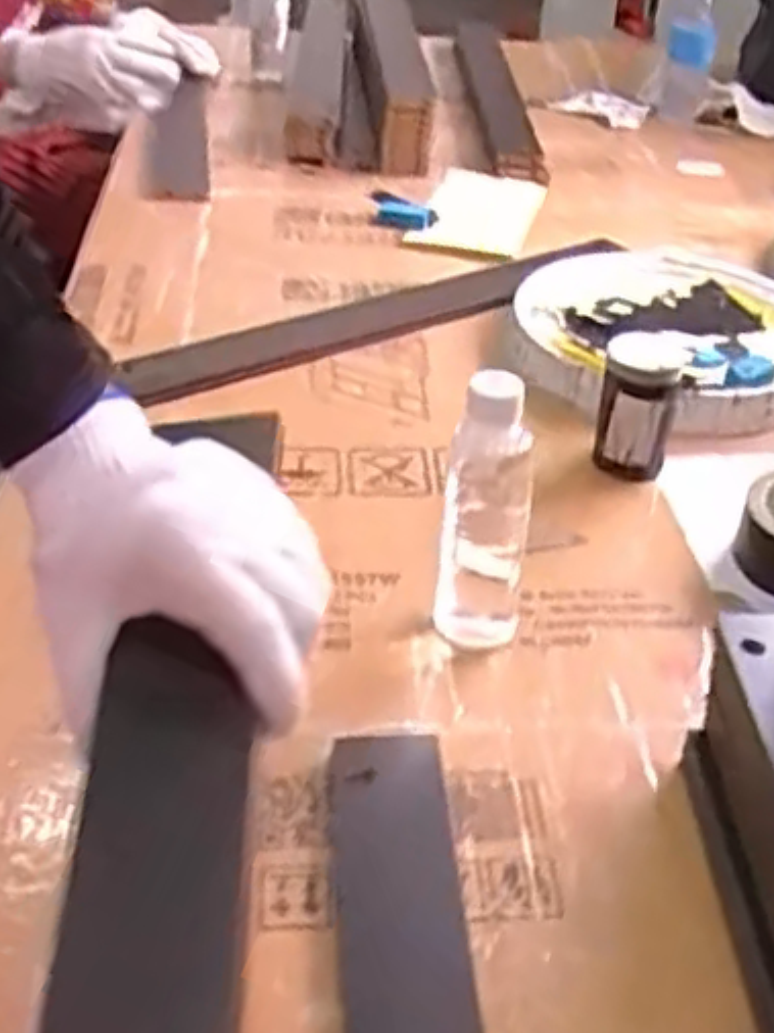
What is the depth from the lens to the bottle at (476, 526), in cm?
75.5
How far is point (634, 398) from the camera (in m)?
0.921
